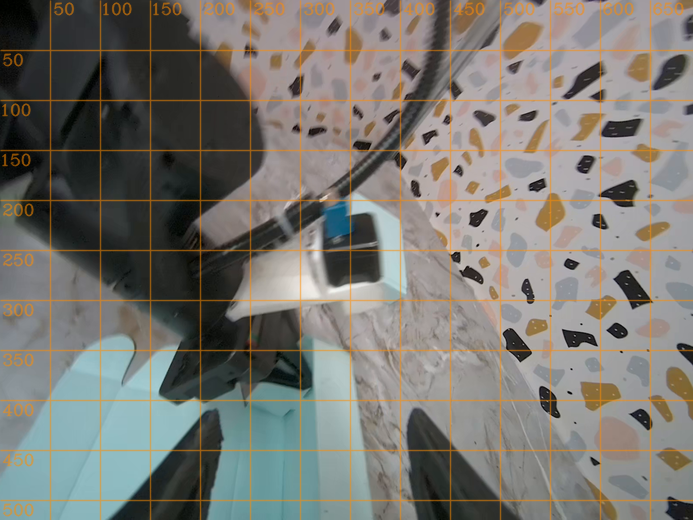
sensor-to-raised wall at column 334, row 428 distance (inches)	7.2
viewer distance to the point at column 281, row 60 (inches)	21.3
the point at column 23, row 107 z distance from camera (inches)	3.7
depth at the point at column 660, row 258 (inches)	19.2
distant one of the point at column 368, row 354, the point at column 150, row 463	point at column 368, row 354
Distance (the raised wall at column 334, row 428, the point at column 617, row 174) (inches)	23.5
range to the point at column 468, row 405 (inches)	17.4
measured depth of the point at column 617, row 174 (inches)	20.4
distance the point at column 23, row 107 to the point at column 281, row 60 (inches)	21.2
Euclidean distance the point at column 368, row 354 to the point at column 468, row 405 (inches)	6.8
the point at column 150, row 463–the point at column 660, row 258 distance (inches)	26.9
